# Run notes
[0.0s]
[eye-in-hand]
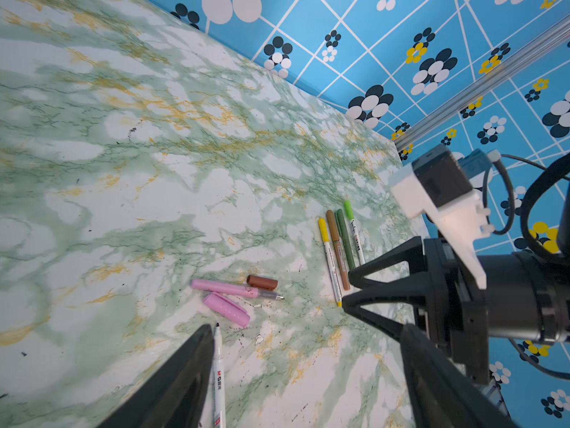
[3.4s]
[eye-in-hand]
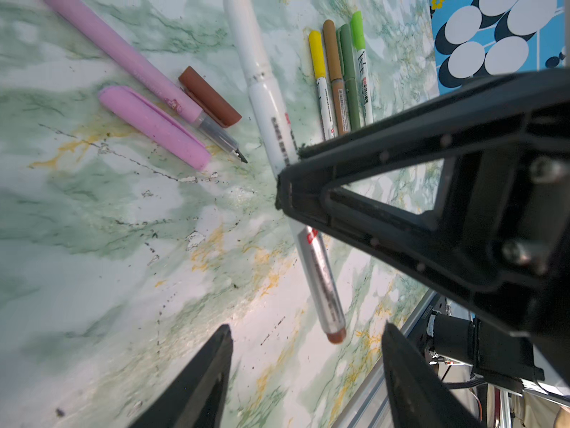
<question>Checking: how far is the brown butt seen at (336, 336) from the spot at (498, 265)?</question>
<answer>67 mm.</answer>
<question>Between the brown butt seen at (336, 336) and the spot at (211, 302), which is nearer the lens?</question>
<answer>The brown butt seen at (336, 336).</answer>
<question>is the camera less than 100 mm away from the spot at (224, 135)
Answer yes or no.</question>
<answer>No.</answer>
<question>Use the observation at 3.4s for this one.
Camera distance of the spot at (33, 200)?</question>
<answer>115 mm.</answer>
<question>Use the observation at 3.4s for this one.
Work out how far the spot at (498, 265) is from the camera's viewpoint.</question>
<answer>60 mm.</answer>
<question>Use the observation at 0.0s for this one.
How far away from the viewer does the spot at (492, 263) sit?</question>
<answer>175 mm.</answer>
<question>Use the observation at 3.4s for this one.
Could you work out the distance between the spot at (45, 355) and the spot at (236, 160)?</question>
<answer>131 mm.</answer>
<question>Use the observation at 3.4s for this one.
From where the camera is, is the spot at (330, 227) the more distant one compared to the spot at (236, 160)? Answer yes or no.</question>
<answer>No.</answer>
